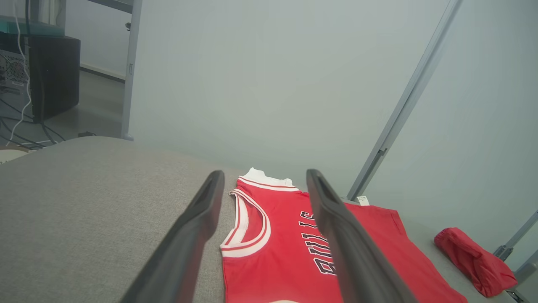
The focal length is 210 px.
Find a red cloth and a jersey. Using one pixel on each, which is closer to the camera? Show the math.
Red cloth: pixel (490, 275), depth ≈ 38.2 cm
Jersey: pixel (279, 267), depth ≈ 28.2 cm
Depths: 28.2 < 38.2
Closer: jersey
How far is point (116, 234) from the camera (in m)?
0.258
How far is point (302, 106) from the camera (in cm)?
77.3
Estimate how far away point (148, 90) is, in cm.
74.2
